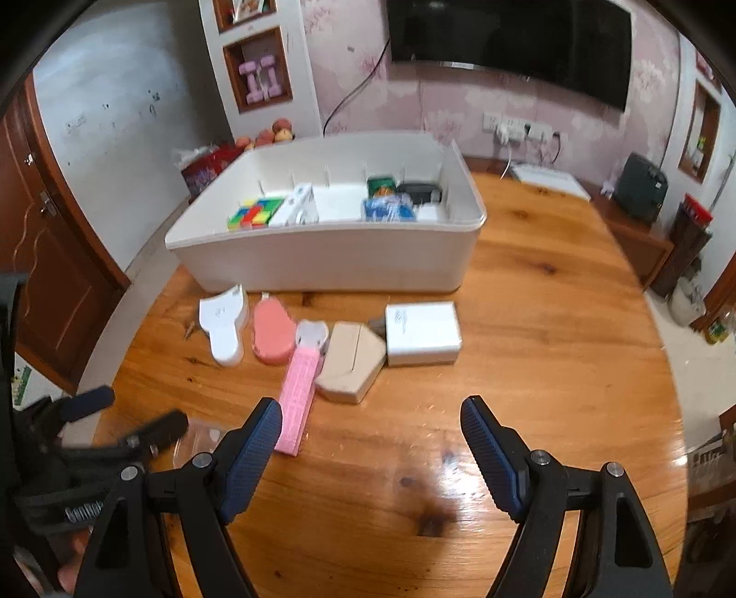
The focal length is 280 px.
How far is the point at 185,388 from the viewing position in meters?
0.227

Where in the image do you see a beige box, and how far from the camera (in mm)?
(350, 364), 207 mm

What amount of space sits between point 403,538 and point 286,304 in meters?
0.233

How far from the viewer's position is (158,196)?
1.549 meters

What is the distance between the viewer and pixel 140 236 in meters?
1.482

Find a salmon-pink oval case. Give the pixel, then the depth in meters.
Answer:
(274,338), 0.235 meters

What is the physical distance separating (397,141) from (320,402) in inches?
13.99

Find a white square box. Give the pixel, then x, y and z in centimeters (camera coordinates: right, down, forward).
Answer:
(422, 334), at (3.8, 0.7, 21.3)

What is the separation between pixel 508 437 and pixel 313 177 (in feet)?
1.442

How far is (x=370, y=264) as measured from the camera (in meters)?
0.239

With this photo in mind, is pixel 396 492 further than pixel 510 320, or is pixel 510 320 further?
pixel 510 320

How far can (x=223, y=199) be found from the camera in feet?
1.059

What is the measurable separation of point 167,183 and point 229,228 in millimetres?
2193

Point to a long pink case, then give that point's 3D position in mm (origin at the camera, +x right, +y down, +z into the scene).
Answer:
(299,396), at (-53, 52, 197)

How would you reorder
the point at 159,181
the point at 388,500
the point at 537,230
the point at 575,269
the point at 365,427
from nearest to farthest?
the point at 388,500, the point at 365,427, the point at 575,269, the point at 537,230, the point at 159,181

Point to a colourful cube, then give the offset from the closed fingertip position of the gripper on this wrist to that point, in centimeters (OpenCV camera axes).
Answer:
(253, 214), offset (-13.5, -16.2, 15.6)

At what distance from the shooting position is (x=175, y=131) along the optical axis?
1.464m

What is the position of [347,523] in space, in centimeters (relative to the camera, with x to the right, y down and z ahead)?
(-1.7, 13.5, 15.9)

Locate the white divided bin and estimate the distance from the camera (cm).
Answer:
(331, 262), 24.0 cm

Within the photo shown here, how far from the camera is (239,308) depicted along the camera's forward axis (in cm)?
25.5

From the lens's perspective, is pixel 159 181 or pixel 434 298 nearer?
pixel 434 298

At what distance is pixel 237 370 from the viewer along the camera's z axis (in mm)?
236

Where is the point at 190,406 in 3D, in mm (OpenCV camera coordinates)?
(-168, 75, 216)
